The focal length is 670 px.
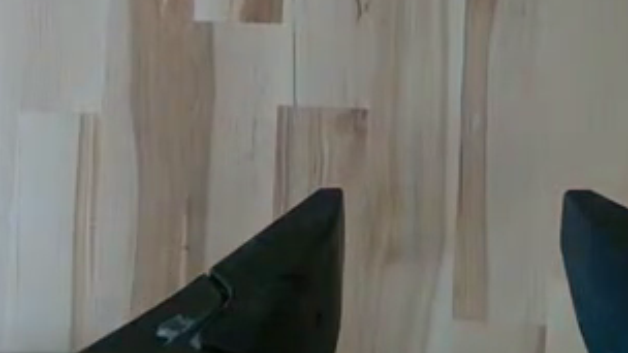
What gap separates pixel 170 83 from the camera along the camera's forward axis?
339 mm

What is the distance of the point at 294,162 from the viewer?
12.98 inches

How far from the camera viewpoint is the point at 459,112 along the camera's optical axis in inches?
12.35

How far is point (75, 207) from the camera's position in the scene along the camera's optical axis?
1.152 ft

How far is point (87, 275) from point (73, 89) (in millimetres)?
93

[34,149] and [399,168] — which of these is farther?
[34,149]

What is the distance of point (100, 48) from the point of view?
344 millimetres

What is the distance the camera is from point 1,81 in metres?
0.355

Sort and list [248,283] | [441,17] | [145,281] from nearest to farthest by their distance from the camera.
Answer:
[248,283] → [441,17] → [145,281]

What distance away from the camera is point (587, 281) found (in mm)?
92

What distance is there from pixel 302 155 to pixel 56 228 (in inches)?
5.10

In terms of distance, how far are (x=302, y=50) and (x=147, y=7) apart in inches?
3.21

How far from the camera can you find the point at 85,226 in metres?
0.351

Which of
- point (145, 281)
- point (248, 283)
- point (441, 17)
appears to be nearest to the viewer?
point (248, 283)

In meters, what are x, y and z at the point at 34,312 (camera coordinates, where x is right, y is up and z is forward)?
(-0.138, -0.067, 0.358)

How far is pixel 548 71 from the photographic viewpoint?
12.00 inches

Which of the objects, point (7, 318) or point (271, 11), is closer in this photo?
point (271, 11)

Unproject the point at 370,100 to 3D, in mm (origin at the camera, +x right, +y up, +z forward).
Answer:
(28, 37, 321)

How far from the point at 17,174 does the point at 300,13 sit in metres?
0.164

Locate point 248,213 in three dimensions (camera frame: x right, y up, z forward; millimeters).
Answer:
(-31, -17, 335)

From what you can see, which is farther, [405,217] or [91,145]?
[91,145]

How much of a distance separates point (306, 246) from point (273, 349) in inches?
0.64

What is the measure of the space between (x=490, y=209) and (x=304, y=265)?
0.813ft
